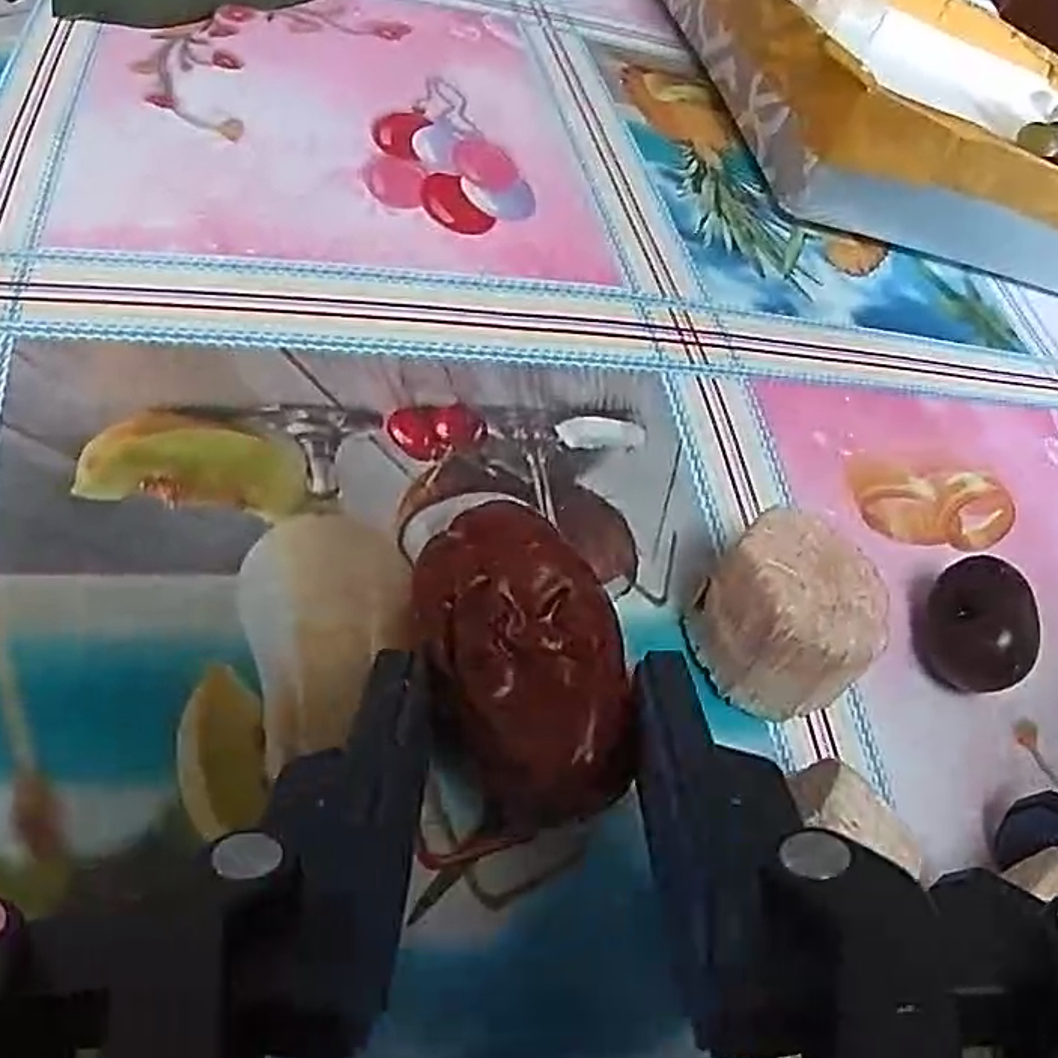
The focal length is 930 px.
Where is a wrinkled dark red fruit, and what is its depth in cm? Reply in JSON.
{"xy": [522, 650], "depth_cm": 11.5}
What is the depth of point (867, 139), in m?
0.223
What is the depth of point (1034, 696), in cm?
17.2
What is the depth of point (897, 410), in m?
0.212
